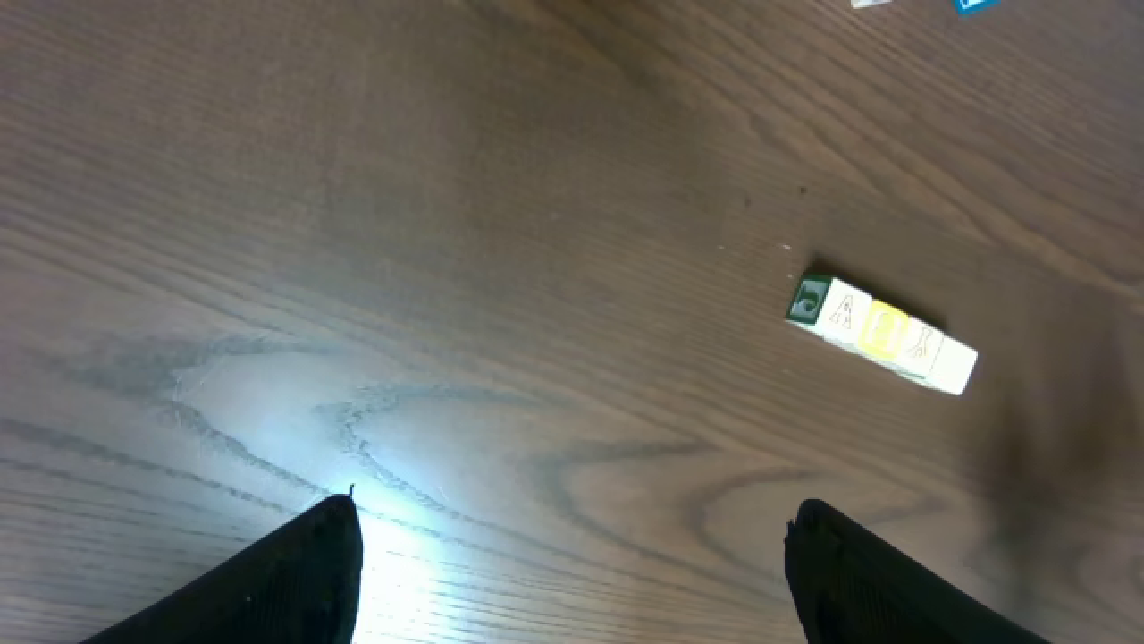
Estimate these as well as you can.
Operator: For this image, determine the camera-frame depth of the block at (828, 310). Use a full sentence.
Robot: Seen from the camera, the block at (828, 310) lies at a depth of 12.9in.
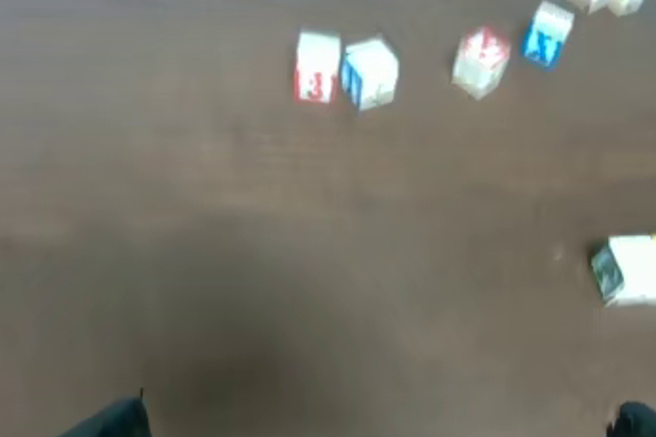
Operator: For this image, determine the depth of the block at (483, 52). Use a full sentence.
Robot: Seen from the camera, the block at (483, 52) lies at a depth of 18.3in.
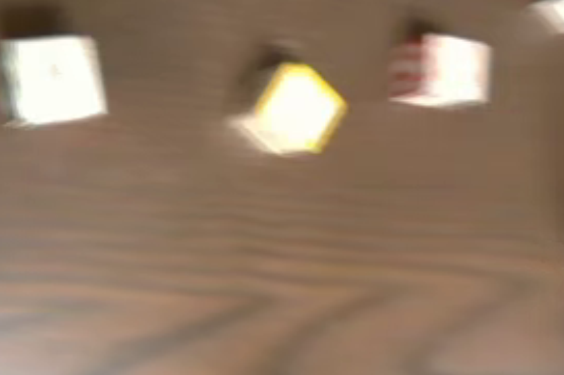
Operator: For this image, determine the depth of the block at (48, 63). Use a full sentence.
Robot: Seen from the camera, the block at (48, 63) lies at a depth of 10.1in.
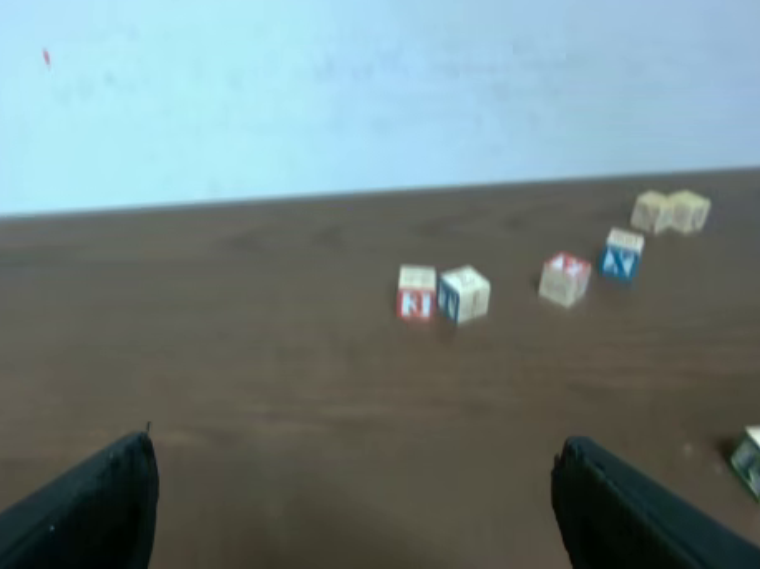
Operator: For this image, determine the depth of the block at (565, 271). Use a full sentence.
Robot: Seen from the camera, the block at (565, 271) lies at a depth of 17.3in.
